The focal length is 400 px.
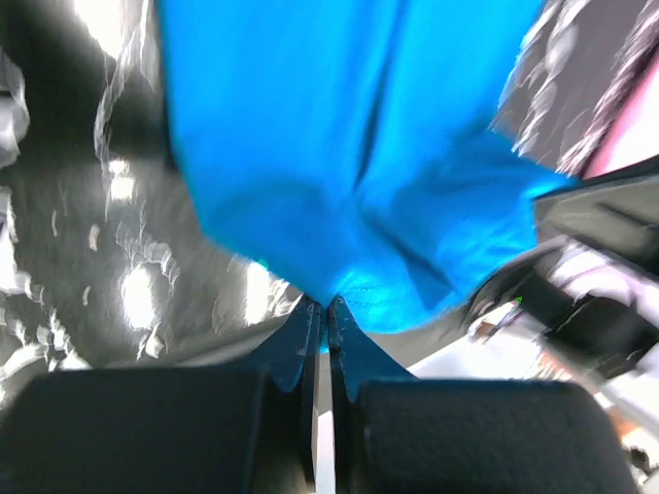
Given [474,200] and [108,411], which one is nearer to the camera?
[108,411]

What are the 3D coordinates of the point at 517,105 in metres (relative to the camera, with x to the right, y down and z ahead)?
(0.132, -0.103, 0.282)

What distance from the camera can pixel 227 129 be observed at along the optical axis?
157 millimetres

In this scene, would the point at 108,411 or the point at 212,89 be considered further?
the point at 212,89

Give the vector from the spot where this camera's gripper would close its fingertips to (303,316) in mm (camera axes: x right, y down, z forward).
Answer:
(-6, 0, -33)

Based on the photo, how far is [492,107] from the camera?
0.257 m

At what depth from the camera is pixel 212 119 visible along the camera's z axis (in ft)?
0.503

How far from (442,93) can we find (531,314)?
34.9 centimetres

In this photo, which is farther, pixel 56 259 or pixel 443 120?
pixel 443 120

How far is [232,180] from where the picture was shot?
0.546 ft

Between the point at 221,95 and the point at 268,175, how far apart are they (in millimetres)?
38

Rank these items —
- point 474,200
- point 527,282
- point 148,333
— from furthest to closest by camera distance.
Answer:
point 527,282 → point 474,200 → point 148,333

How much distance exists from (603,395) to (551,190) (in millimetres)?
316

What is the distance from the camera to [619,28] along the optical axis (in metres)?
0.303

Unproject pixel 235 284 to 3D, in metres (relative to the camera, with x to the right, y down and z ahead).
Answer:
(-0.052, 0.018, 0.219)

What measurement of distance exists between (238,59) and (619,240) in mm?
218

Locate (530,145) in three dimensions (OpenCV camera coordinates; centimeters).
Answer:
(16.4, -8.7, 32.8)

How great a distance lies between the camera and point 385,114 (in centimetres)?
20.0

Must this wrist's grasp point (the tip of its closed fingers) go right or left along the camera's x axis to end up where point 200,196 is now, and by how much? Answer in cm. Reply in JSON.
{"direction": "left", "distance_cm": 5.1}

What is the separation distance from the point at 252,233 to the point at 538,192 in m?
0.162

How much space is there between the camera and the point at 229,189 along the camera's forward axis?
0.546 ft

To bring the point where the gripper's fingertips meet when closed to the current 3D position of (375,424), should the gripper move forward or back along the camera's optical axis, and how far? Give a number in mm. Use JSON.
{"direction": "back", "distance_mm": 115}

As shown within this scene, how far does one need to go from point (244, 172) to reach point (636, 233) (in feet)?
0.689

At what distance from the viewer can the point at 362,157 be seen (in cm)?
20.7

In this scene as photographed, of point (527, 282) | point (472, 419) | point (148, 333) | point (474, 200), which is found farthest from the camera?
point (527, 282)

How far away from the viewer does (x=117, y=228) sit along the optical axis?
0.162m

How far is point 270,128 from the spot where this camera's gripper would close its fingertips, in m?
0.077
